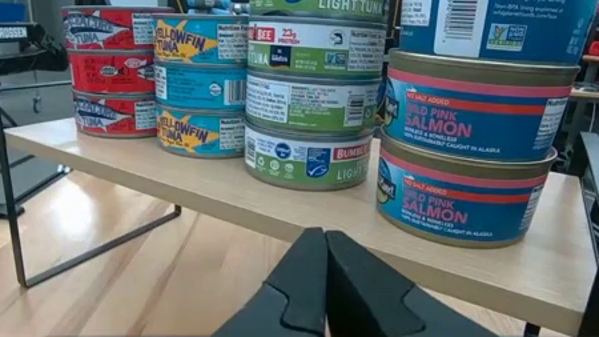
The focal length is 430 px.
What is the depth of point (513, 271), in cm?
18.5
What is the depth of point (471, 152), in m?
0.184
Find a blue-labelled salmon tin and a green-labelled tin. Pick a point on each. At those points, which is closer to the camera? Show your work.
Blue-labelled salmon tin: at (471, 108), depth ≈ 18.0 cm
Green-labelled tin: at (302, 104), depth ≈ 23.9 cm
Comparison: 18.0 < 23.9
Answer: blue-labelled salmon tin
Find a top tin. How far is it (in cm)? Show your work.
Location: (199, 39)
Edge pixels: (200, 15), (200, 63)
Apparent size = 63 - 15 = 48 px
True size ≈ 3.0 cm
Depth = focal length * true size / apparent size = 430 * 3.0 / 48 = 26.9 cm
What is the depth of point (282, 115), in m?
0.244
